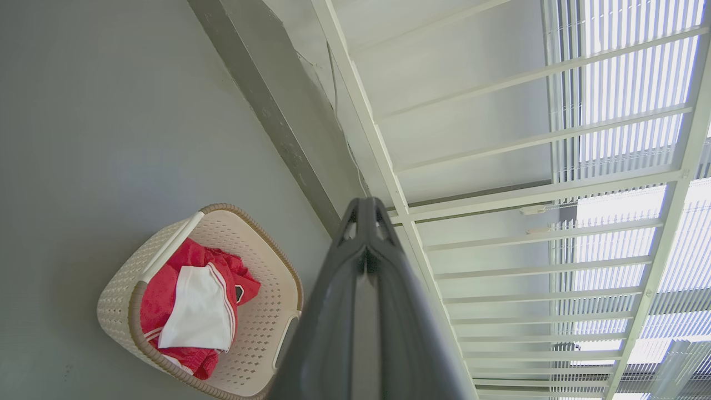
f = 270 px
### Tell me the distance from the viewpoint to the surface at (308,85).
roughly 87.6 cm

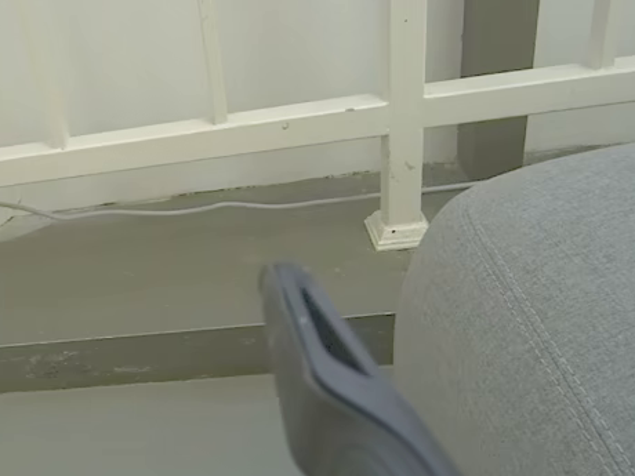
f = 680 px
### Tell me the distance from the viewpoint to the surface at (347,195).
roughly 100.3 cm

